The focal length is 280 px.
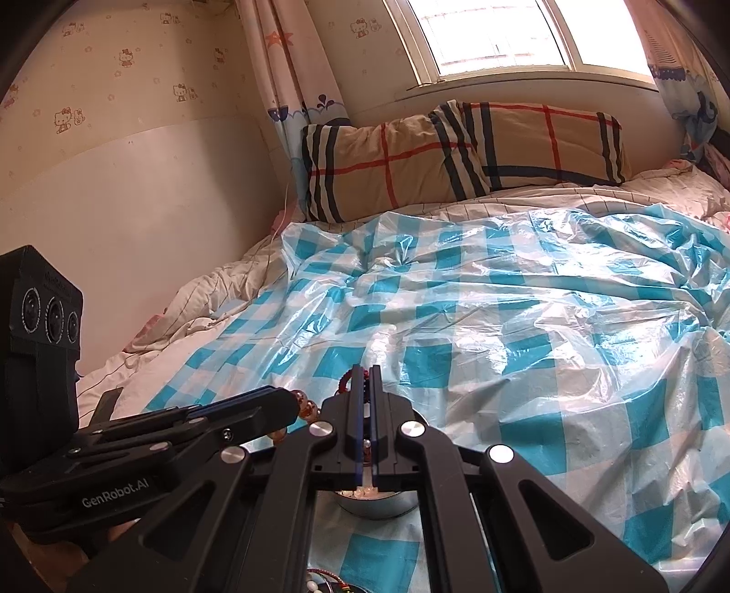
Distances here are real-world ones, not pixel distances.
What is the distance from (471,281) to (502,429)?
0.931 feet

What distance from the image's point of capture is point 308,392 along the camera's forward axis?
0.32 metres

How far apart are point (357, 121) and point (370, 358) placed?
1.00 m

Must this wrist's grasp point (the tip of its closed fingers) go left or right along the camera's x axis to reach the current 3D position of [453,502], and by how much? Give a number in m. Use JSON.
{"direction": "right", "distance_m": 0.018}

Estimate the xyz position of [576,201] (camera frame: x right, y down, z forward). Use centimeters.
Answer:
(52.6, -26.1, 52.0)

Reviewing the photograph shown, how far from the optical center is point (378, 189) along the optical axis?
2.793 ft

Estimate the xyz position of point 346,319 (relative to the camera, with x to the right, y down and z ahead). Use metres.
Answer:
(-0.033, 0.021, 0.456)

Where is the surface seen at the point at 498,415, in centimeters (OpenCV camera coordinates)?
(11.6, 9.6, 21.4)

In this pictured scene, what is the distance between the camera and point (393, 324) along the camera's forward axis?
1.278 ft

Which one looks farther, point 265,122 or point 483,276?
point 265,122

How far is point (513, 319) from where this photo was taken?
0.30m

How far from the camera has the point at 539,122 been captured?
0.62m

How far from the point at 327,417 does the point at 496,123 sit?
0.96 m

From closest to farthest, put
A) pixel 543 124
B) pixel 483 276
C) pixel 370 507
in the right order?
1. pixel 370 507
2. pixel 483 276
3. pixel 543 124

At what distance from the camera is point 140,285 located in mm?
660

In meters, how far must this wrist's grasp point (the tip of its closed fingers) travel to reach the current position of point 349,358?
0.23

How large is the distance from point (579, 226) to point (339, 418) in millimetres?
619

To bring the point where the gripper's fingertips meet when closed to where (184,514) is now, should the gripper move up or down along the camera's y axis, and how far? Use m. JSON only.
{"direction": "down", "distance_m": 0.016}

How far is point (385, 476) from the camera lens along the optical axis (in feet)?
0.22

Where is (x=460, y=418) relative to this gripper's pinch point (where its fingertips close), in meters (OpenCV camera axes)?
(0.088, 0.069, 0.111)

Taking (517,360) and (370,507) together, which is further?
(517,360)

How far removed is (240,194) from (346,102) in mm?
579

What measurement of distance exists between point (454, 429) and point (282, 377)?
0.739ft

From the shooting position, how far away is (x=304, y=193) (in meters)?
0.98

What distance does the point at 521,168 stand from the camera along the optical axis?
691mm

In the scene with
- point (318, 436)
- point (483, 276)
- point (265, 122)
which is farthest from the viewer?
point (265, 122)

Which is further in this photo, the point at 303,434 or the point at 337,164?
the point at 337,164
